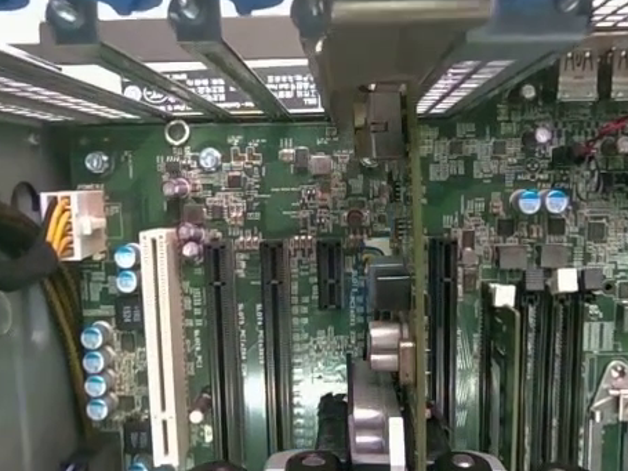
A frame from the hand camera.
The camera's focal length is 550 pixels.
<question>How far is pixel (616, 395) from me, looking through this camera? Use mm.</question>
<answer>197</answer>
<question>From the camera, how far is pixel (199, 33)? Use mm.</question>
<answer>91</answer>
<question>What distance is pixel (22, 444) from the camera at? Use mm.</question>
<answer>183</answer>
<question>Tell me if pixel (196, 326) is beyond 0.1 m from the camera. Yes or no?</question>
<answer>yes</answer>
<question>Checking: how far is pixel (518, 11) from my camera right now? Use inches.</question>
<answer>3.3</answer>
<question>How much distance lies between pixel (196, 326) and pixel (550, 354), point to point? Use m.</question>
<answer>0.132</answer>
